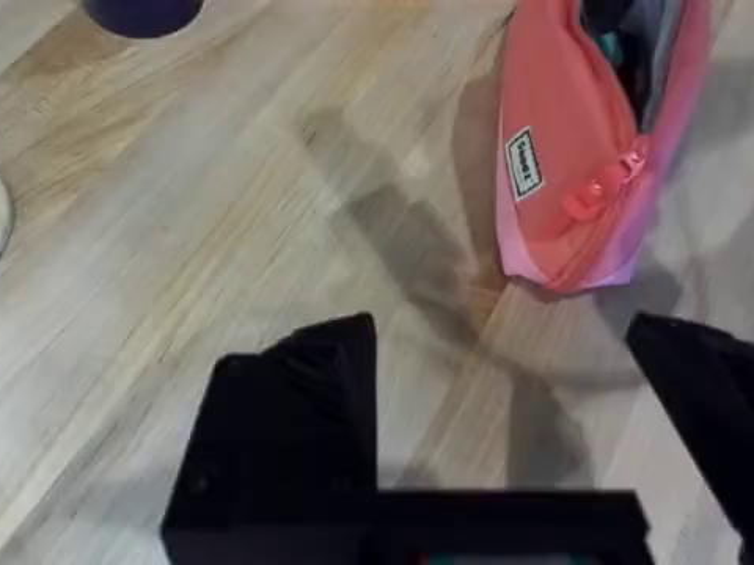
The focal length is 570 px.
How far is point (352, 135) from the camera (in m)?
0.35
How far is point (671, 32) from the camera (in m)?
0.30
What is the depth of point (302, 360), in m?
0.14
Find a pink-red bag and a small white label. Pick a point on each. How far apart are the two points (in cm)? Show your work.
Pink-red bag: at (583, 165), depth ≈ 27.2 cm
Small white label: at (523, 164), depth ≈ 31.0 cm
Gap across the image ≈ 2.0 cm
Depth gap = 31.0 - 27.2 = 3.8 cm
Distance = sqrt(gap across the image^2 + depth gap^2) = sqrt(2.0^2 + 3.8^2) = 4.3 cm
